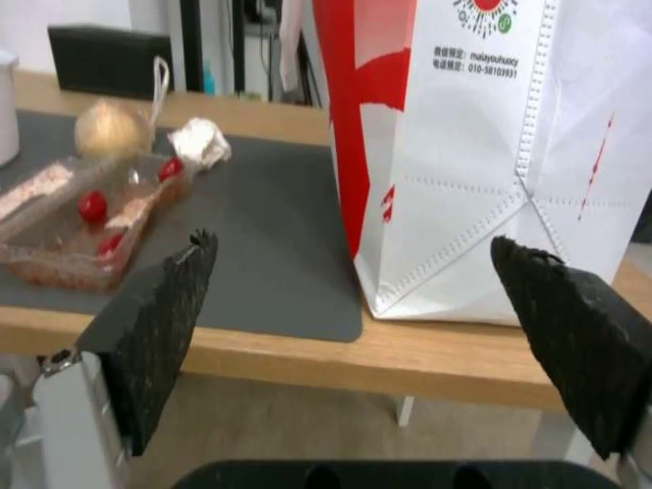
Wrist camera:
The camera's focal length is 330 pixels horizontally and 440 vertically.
[request] Find the real distance, not the image one, between point (184, 74) and point (101, 246). No need to be exact. Write numbers in words.
[reply] seventy-nine centimetres
[request] I need the actual distance from point (104, 266) to point (504, 365), not the on-screen one. No need to be exact. Write numbers in words.
[reply] thirty-four centimetres
[request] At what distance from the camera does point (504, 365) appear? No need to be exact. Write numbers in words.
[reply] twenty-seven centimetres
[request] Work out which of point (121, 265) and point (184, 74) is closer to the camera.
[reply] point (121, 265)
